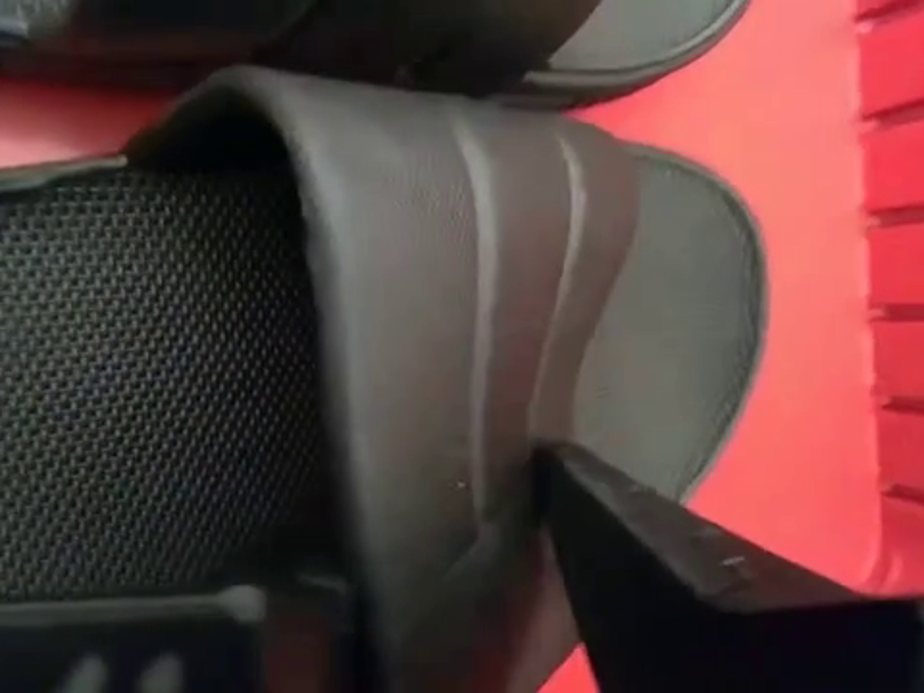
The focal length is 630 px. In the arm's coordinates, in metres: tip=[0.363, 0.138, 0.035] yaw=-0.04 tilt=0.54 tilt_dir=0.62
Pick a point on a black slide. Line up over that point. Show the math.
Black slide: at (385, 45)
Where the gripper would land: (472, 461)
Gap right in the picture ≈ -0.016 m
Gap up in the picture ≈ 0.070 m
Picture right, in the arm's axes = (cos(yaw), sin(yaw)) = (cos(-0.04), sin(-0.04)) = (0.999, -0.040)
Picture up, in the arm's axes = (-sin(yaw), cos(yaw)) = (0.040, 0.999)
Move = gap right × picture right + gap up × picture up = -0.016 × (0.999, -0.040) + 0.070 × (0.040, 0.999) = (-0.013, 0.071) m
New position = tip + move = (0.363, 0.138) + (-0.013, 0.071) = (0.350, 0.209) m
Distance to move = √((-0.013)² + 0.071²) = 0.072 m
Lined up before the move (within 0.02 m)? 0.072 ≥ 0.02, so no
